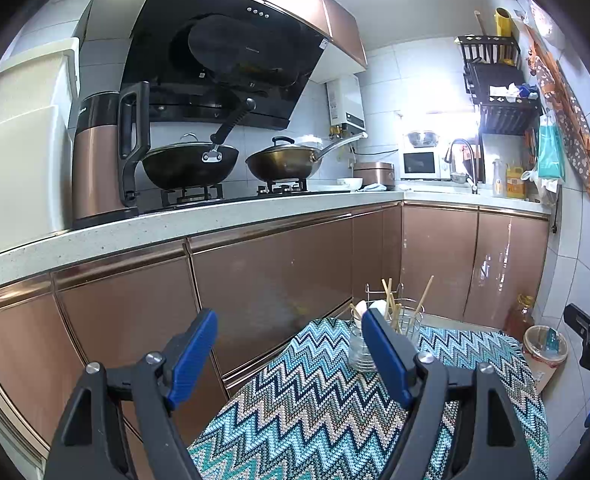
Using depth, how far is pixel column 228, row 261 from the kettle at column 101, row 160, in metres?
0.320
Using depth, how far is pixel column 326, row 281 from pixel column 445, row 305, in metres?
0.910
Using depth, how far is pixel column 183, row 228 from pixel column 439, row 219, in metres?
1.200
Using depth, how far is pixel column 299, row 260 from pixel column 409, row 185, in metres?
1.441
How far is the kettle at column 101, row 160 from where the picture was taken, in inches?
11.0
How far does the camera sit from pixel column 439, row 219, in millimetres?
1067
